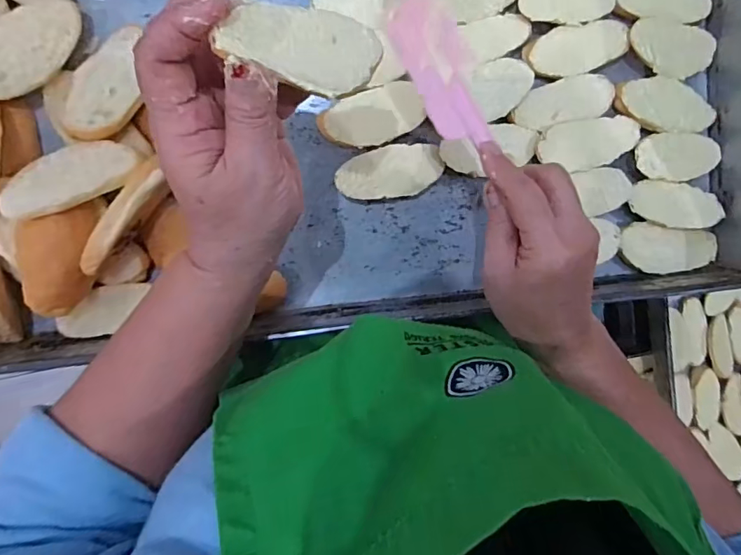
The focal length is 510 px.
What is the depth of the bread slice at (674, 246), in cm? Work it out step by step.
Edge pixels: (619, 244), (715, 257)
Actual size ≈ 8.7 cm
Size in pixels = √((715 − 619)² + (257 − 244)²) = 97 px
Distance = focal length × actual size ÷ size in pixels = 510 × 8.7 ÷ 97 = 45.7 cm
